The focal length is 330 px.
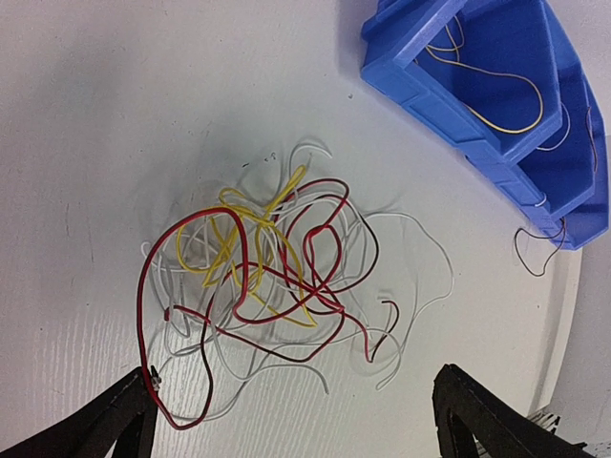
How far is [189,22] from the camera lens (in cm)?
17.6

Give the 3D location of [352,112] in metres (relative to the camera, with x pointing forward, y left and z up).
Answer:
(0.235, -0.043, 0.085)

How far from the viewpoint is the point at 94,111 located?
152mm

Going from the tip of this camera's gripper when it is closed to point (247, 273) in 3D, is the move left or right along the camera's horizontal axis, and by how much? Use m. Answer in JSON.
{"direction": "left", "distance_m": 0.028}

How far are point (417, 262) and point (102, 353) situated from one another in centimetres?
24.7

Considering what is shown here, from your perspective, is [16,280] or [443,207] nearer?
[16,280]

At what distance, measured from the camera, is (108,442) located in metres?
0.061

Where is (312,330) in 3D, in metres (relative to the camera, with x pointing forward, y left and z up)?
(0.218, -0.012, -0.074)

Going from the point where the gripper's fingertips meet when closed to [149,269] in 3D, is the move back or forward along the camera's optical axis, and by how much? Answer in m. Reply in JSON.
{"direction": "forward", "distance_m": 0.076}

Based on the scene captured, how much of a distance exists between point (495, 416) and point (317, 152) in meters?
0.190

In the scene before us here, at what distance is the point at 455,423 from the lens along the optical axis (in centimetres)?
7.9

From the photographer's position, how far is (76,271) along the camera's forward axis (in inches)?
5.86

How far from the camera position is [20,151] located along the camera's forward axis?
0.132 m

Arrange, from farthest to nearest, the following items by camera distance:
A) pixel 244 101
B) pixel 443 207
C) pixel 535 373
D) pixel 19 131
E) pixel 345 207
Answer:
pixel 535 373, pixel 443 207, pixel 345 207, pixel 244 101, pixel 19 131

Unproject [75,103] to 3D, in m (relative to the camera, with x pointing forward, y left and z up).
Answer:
(0.147, 0.124, 0.068)

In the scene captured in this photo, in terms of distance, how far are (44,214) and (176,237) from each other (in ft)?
0.257

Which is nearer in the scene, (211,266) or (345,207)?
(211,266)

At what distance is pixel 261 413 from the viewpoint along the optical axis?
199 mm

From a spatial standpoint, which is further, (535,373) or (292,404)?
(535,373)

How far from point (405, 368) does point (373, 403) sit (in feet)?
0.141

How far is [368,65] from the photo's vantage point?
8.05 inches

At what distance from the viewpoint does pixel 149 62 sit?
166 millimetres

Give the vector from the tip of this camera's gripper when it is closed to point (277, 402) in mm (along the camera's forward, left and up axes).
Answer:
(112, 13, -72)

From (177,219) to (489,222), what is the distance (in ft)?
1.072

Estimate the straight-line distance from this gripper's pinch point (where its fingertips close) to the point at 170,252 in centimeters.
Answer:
11.4

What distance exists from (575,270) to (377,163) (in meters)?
0.662

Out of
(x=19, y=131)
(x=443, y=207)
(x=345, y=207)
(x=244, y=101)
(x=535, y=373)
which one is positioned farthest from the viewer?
(x=535, y=373)
